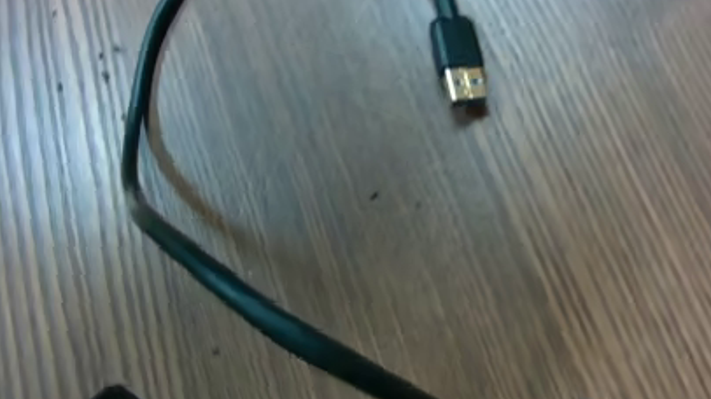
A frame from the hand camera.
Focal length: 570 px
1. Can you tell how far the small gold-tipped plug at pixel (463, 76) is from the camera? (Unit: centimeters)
About 18.9 centimeters
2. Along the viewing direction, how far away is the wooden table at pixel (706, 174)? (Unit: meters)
About 0.170 meters
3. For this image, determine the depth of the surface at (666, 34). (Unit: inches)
About 7.2 inches
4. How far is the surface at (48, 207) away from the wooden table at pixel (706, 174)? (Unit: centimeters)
About 23.5 centimeters
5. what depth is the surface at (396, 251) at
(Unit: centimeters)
About 18.7 centimeters
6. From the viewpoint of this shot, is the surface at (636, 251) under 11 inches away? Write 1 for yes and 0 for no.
1
